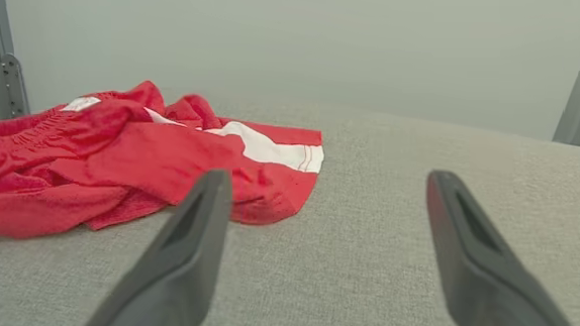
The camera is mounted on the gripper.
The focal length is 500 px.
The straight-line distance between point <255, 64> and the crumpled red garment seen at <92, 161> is 518 mm.
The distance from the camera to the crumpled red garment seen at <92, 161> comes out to 346 mm.
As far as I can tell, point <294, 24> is 787 mm from the camera.
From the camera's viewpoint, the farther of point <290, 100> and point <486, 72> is point <486, 72>.
